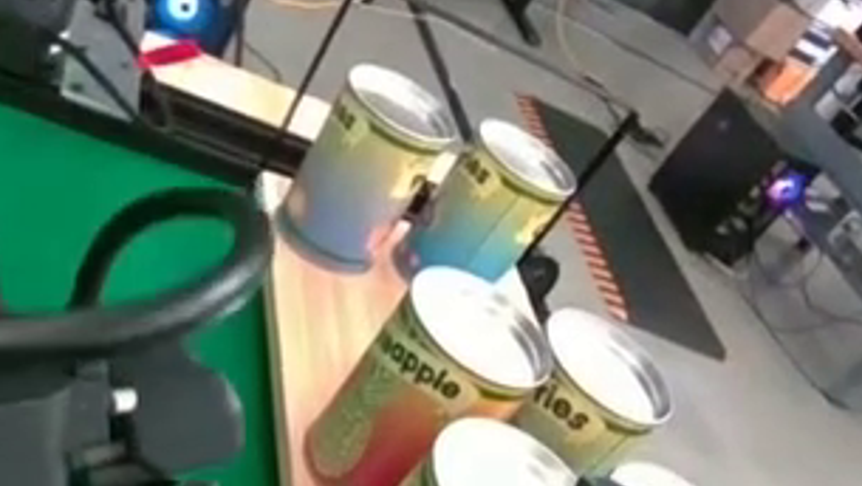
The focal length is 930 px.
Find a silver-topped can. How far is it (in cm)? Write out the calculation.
Location: (388, 125)
Edge pixels: (321, 264), (414, 83)
Size in pixels = √((414 - 321)² + (264 - 83)²) = 203 px
Actual size ≈ 11.5 cm
Distance from the camera = focal length · actual size / size in pixels = 930 · 11.5 / 203 = 52.7 cm
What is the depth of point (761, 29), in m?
4.391
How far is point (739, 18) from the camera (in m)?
4.523
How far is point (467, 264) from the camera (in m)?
0.548
